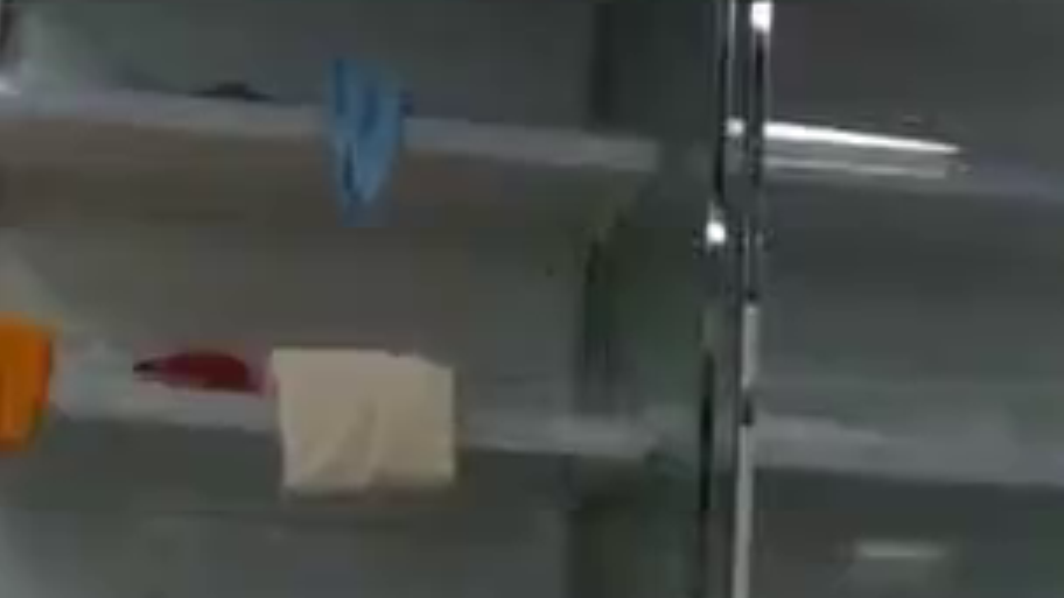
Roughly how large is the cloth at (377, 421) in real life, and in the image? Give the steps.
Physical size ≈ 19.2 cm
Edge pixels: (278, 421), (453, 421)
Size in the image = 453 - 278 = 175 px
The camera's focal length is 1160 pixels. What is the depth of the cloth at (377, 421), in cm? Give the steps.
Depth = focal length * physical size / size in the image = 1160 * 19.2 / 175 = 127.3 cm
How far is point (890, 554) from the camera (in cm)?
158.8
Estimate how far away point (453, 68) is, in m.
1.737
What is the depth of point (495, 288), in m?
1.692
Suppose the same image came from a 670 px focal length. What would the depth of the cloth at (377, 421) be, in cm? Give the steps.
Depth = focal length * physical size / size in the image = 670 * 19.2 / 175 = 73.5 cm
